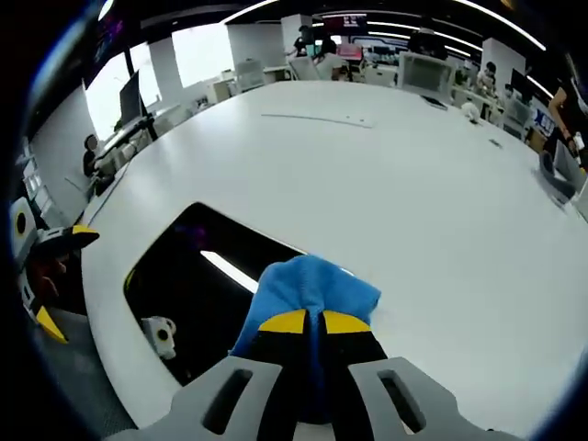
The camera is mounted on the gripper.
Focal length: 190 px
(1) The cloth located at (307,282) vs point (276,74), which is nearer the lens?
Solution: cloth located at (307,282)
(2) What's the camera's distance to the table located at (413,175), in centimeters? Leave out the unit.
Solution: 23.0
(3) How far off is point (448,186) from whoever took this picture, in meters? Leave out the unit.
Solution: 0.213
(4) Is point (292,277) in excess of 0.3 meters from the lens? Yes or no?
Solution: No.
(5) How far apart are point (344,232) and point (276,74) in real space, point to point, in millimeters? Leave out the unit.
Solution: 4225
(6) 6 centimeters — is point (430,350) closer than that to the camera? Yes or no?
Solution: No.
